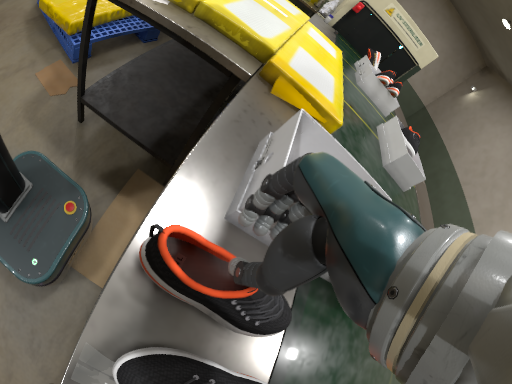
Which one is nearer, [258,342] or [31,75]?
[258,342]

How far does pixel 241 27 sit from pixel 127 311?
0.65 m

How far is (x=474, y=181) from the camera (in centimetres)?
256.8

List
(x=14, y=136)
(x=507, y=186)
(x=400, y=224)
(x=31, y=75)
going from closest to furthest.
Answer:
(x=400, y=224) → (x=14, y=136) → (x=31, y=75) → (x=507, y=186)

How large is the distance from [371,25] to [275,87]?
1.90 metres

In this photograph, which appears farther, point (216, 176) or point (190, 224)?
point (216, 176)

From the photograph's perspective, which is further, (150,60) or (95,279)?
(150,60)

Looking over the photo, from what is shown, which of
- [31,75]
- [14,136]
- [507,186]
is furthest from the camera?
[507,186]

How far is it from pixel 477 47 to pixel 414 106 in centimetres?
235.8

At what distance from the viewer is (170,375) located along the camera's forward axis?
16.2cm

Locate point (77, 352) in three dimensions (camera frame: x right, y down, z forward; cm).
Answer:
(-19.0, 17.0, 15.4)

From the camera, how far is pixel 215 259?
267 mm

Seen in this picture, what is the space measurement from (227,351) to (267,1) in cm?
116.2

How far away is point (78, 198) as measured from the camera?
629 mm

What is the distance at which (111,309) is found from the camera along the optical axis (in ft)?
0.65

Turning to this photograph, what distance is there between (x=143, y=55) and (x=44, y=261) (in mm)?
1167

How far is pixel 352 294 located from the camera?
0.07m

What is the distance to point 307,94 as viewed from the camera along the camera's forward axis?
54.2cm

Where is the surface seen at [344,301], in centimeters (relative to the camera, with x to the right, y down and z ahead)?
(3.3, 4.1, 7.7)

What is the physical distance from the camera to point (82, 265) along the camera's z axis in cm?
72.7

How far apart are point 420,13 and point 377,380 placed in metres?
5.79

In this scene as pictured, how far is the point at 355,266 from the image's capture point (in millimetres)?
72

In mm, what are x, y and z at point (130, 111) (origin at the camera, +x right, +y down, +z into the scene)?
(-567, -364, 909)
